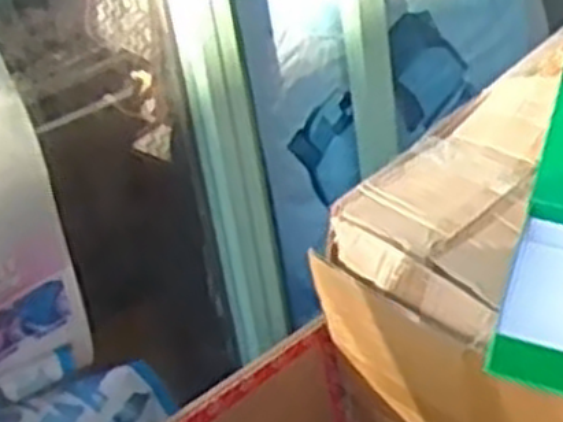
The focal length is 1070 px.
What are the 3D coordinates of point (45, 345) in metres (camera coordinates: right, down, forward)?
(-0.321, 0.183, 1.475)

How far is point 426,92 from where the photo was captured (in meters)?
1.686

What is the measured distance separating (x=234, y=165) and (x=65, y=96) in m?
0.281

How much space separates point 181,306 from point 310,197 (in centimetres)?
35.1

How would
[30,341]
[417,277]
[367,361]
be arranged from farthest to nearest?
[30,341], [367,361], [417,277]

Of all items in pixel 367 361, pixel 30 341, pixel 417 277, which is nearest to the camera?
pixel 417 277

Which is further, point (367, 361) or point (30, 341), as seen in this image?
point (30, 341)

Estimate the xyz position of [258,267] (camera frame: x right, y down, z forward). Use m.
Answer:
(-0.035, 0.084, 1.613)

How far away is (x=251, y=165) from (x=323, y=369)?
0.430 metres

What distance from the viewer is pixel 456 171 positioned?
3.723 ft

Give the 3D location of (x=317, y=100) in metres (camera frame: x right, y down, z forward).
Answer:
(0.053, -0.163, 1.579)

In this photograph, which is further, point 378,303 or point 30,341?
point 30,341

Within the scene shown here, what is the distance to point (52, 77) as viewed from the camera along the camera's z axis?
4.281 feet

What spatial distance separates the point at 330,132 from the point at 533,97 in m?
0.427

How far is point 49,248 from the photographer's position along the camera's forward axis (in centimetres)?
138.4

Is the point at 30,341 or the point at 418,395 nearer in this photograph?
the point at 418,395

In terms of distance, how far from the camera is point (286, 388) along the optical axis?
120.3 cm

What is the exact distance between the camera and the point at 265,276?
162.4cm

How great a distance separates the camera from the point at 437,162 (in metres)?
1.156

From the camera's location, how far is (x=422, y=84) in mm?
1676

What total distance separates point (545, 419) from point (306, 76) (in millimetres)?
723

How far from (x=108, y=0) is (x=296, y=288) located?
1.733ft

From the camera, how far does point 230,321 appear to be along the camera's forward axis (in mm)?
1558
